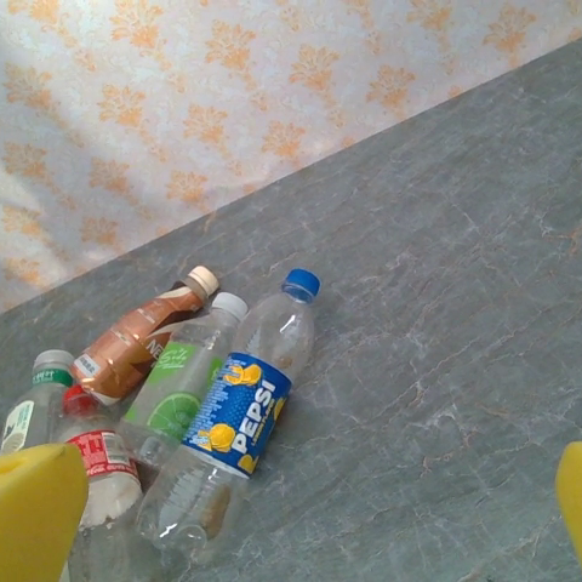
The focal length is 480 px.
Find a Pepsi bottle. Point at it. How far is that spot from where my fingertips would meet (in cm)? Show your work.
Where the fingertips would meet: pixel (320, 465), depth ≈ 9.3 cm
Pepsi bottle: pixel (235, 406), depth ≈ 34.2 cm
Ahead = object depth - fingertip depth = 34.2 - 9.3 = 24.9 cm
Right of the fingertips ≈ -6.0 cm
Down from the fingertips ≈ 5.1 cm
Straight-line distance = √(ahead² + right² + down²) = √(24.9² + (-6.0)² + 5.1²) = 26.1 cm
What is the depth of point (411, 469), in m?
0.317
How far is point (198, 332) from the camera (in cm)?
40.6
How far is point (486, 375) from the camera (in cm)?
33.5
